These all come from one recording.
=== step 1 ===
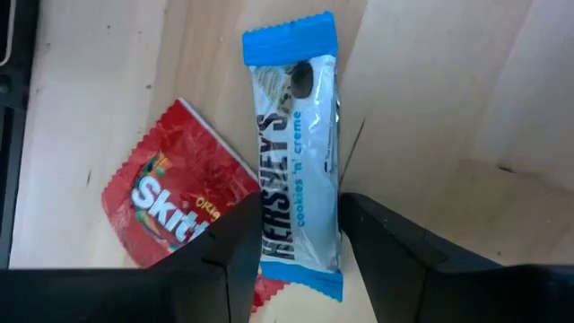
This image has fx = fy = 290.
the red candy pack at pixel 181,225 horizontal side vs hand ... left
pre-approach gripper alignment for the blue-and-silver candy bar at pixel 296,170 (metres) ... 0.01 to the left / 0.02 up
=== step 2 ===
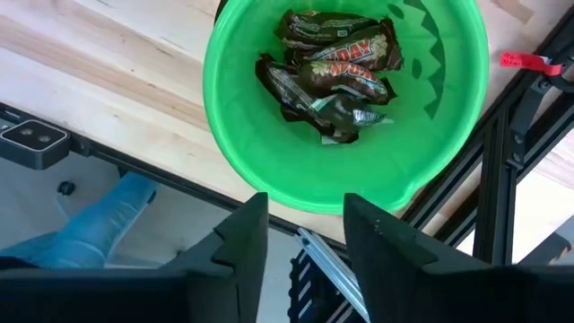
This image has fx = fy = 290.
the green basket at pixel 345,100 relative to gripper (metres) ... 0.04 to the right / 0.02 up / 0.14 forward
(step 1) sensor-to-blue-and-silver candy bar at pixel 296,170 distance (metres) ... 0.10
